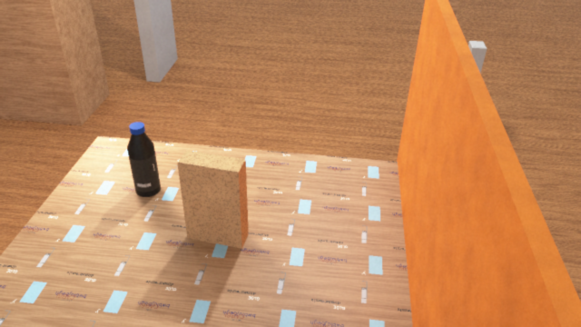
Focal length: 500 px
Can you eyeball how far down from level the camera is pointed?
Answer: 35°
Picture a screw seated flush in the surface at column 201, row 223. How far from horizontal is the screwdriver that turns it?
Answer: 0°
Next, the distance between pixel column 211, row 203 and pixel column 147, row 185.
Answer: 228mm
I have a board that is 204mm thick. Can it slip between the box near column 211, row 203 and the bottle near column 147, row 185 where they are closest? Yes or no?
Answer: No
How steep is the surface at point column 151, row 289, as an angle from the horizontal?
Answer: 0°
